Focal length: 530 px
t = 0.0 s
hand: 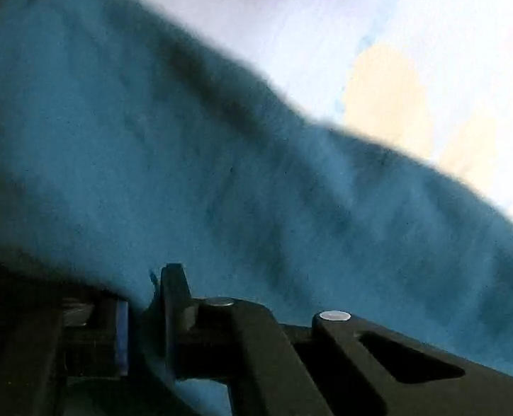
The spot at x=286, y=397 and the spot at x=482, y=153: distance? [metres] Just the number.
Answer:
0.340
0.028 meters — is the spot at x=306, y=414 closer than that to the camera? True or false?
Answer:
false
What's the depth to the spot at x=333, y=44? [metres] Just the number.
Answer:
0.335
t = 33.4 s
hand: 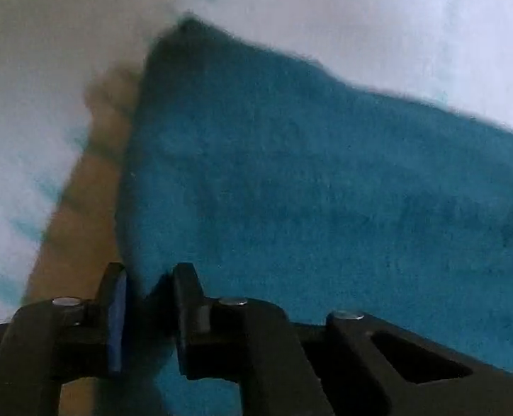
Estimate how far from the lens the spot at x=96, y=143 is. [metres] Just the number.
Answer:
0.222
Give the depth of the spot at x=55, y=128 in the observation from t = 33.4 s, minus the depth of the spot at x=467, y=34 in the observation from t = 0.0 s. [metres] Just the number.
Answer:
-0.206
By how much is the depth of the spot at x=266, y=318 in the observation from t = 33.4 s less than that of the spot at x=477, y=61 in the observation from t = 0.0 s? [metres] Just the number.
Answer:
0.315
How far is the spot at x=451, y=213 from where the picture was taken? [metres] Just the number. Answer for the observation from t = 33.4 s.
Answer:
0.208
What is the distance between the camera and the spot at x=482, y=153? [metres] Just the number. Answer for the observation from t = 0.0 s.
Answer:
0.363
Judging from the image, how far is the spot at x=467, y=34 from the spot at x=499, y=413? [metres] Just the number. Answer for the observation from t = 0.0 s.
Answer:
0.430
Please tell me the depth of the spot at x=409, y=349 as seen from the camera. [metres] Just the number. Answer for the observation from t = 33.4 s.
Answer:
0.088
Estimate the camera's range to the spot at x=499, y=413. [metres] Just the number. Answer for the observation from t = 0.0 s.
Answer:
0.066
